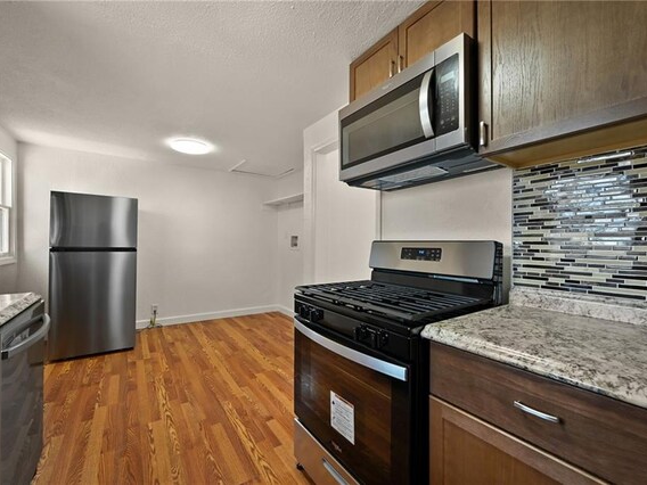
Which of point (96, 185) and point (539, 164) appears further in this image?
point (96, 185)

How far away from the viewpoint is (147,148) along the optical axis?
136 inches

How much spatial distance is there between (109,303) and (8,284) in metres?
0.91

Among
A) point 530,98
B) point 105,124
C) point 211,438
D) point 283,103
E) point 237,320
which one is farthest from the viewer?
point 237,320

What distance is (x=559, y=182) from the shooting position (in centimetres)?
117

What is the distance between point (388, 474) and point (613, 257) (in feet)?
3.46

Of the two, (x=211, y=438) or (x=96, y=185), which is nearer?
(x=211, y=438)

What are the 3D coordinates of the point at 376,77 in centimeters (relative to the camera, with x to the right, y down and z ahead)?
(28, -86, 157)

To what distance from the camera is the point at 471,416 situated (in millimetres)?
819

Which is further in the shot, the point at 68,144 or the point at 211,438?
the point at 68,144

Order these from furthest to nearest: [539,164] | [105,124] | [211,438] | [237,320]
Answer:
[237,320], [105,124], [211,438], [539,164]

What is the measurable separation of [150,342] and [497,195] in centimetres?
380

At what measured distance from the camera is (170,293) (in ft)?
13.8

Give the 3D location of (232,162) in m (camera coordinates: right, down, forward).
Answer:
(-1.21, -1.07, 4.03)

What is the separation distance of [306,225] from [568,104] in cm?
196

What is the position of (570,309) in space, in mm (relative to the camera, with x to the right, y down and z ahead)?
(909, 245, 1113)

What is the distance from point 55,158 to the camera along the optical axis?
11.4ft

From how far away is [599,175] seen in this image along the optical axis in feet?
3.49

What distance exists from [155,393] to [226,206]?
286 cm

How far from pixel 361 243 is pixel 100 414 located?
2.15 m

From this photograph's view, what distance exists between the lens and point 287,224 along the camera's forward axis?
194 inches

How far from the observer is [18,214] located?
10.8ft

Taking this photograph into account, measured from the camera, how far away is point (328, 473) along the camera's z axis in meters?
1.29
